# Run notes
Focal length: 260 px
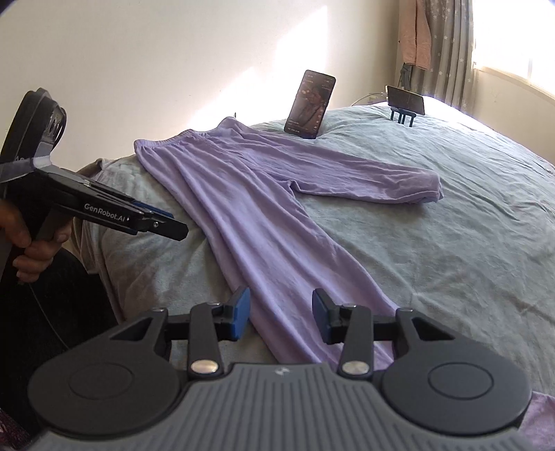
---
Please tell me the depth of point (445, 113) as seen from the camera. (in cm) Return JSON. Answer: {"value_cm": 102.1}
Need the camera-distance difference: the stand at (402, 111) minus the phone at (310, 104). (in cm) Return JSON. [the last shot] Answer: {"value_cm": 18.6}
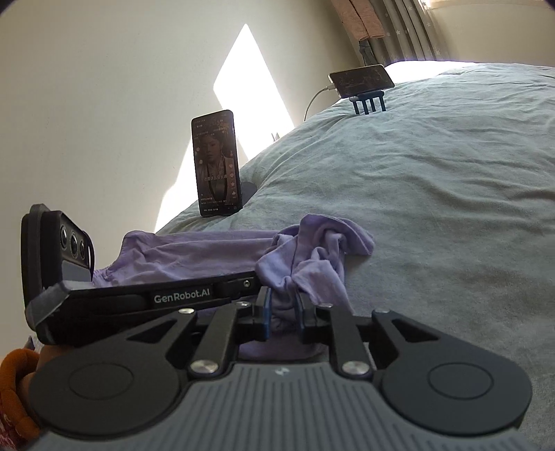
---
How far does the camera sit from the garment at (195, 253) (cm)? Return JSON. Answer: {"value_cm": 29.9}
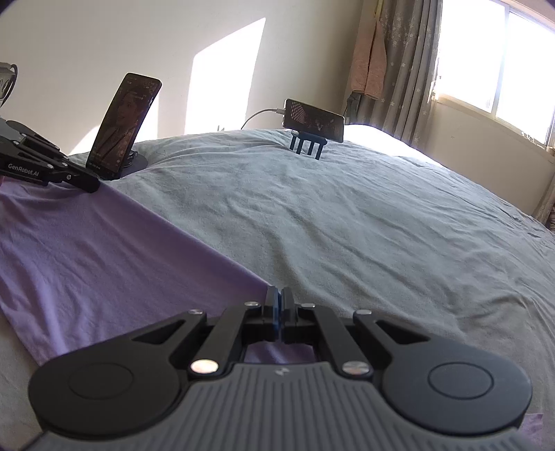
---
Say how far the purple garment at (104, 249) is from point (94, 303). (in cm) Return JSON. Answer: {"value_cm": 4.9}
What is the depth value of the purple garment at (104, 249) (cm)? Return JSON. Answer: {"value_cm": 16.7}
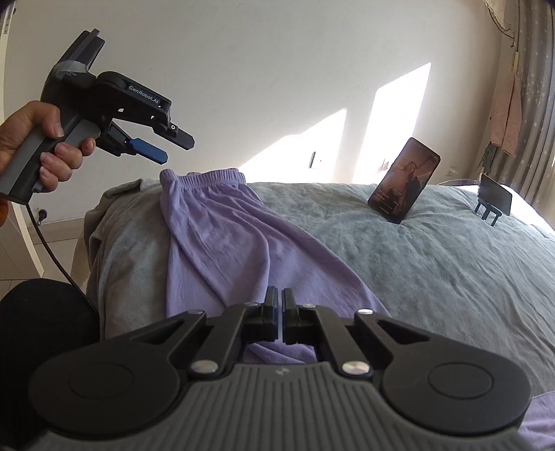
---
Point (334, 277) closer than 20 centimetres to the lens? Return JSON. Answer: {"value": false}
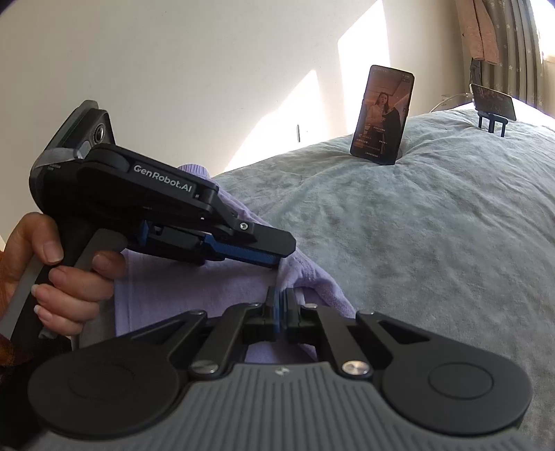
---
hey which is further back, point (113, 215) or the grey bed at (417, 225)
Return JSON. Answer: {"value": "grey bed at (417, 225)"}
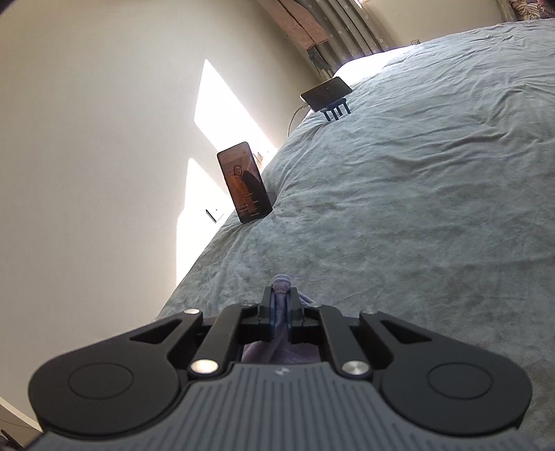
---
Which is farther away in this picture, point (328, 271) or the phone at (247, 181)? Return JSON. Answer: {"value": "phone at (247, 181)"}
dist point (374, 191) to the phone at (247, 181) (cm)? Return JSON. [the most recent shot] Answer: {"value_cm": 26.9}
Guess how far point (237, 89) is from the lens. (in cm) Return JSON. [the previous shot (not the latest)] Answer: {"value_cm": 87.7}
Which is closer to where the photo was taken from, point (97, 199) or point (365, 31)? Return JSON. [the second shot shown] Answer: {"value": "point (97, 199)"}
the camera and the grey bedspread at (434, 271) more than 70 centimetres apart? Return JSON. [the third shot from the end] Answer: {"value": false}
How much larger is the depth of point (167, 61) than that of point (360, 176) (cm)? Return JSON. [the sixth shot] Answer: {"value_cm": 70.2}
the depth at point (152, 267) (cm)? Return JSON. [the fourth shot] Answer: {"value_cm": 22.7}
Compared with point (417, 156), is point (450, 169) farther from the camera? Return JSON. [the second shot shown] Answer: {"value": false}
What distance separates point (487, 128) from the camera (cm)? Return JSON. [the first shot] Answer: {"value_cm": 101.2}
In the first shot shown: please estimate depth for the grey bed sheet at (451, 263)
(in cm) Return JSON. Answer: {"value_cm": 25.3}
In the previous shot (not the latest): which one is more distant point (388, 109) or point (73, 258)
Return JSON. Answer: {"value": "point (388, 109)"}
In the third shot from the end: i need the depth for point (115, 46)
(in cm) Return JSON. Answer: {"value_cm": 57.1}
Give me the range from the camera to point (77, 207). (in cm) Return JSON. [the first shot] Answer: {"value_cm": 13.9}
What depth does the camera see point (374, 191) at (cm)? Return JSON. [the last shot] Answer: {"value_cm": 37.8}
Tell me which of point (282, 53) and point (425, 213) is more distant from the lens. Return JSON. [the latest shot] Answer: {"value": "point (282, 53)"}
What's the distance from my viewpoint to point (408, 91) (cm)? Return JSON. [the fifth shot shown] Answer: {"value_cm": 32.7}
